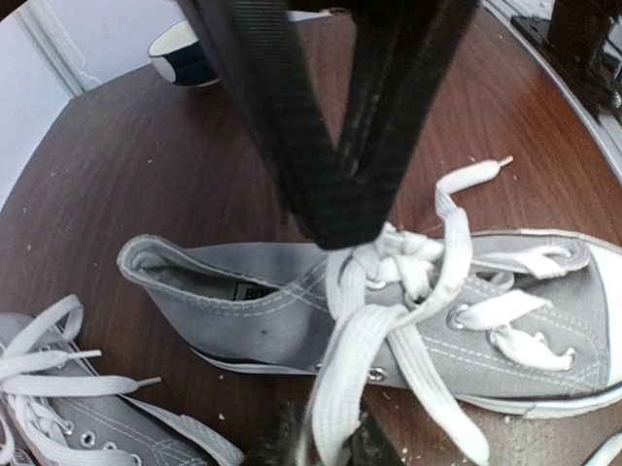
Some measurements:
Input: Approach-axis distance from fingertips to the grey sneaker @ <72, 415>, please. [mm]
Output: 5 millimeters
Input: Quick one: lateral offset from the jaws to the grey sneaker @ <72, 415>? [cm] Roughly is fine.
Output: 12 centimeters to the left
